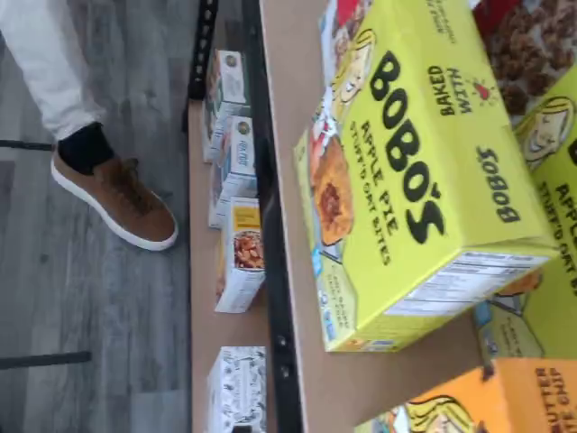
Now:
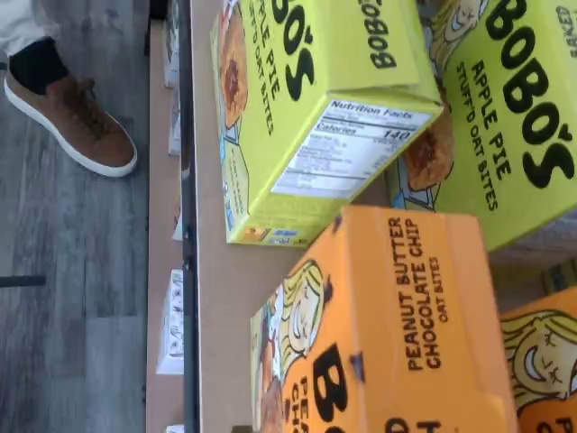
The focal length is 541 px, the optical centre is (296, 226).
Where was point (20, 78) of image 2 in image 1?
[68, 160]
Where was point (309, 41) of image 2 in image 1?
[437, 196]
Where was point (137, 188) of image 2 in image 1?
[177, 259]
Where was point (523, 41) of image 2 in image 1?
out of view
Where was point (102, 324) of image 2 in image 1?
[146, 399]
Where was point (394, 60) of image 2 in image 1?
[518, 214]
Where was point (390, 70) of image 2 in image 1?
[516, 224]
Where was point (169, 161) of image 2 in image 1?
[209, 234]
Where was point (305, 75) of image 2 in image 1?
[432, 224]
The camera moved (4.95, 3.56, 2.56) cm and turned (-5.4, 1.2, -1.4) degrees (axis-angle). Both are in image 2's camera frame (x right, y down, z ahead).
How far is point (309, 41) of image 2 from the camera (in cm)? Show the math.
Same point in image 1: (437, 196)
Lens distortion: small
With the camera's turn undone = (437, 196) rotated by (5.4, -1.2, 1.4) degrees = (428, 148)
Parallax in x = 428 - 309 = 119 px
Pixels from centre = 428 - 296 = 132 px
Depth = (focal length · move right - pixels from centre · move ahead) / parallax = (541 · 4.95 - 132 · 2.56) / 119 = (2677.95 - 337.92) / 119 = 2340.03 / 119 = 19.7 cm
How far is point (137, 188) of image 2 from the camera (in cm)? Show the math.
Same point in image 1: (177, 259)
Lens distortion: small
With the camera's turn undone = (177, 259) rotated by (5.4, -1.2, 1.4) degrees = (165, 205)
Parallax in x = 165 - 137 = 28 px
Pixels from centre = 165 - 296 = -131 px
Depth = (focal length · move right - pixels from centre · move ahead) / parallax = (541 · 4.95 - (-131) · 2.56) / 28 = (2677.95 - (-335.36)) / 28 = 3013.31 / 28 = 107.6 cm
